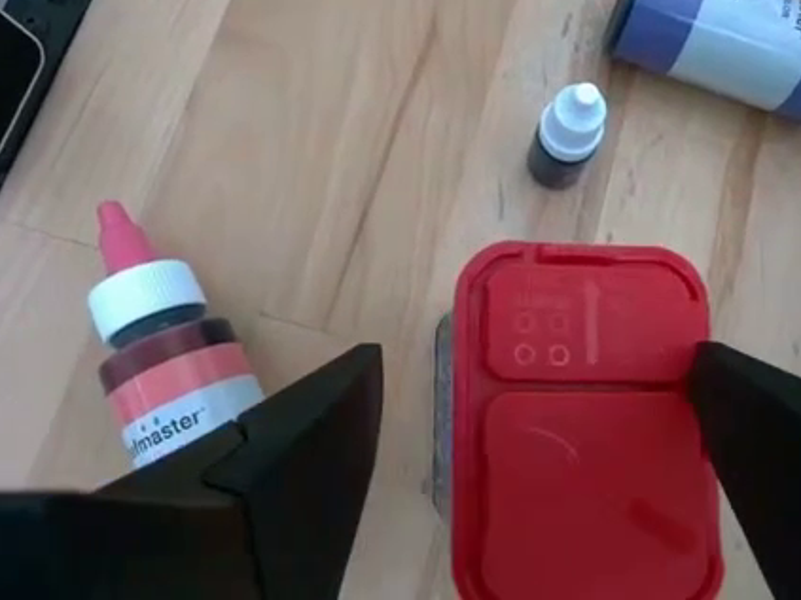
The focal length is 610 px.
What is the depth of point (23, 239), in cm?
18.2
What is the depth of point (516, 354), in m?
0.10
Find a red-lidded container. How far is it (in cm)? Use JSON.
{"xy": [584, 485], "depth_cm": 10.0}
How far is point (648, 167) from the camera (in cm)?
20.0
